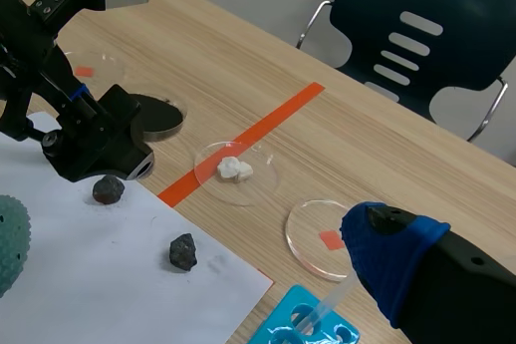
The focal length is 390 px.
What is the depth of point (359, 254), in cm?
10.8
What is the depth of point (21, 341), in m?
0.264
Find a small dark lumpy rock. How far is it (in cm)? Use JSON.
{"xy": [182, 257], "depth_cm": 31.5}
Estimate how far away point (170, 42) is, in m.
0.551
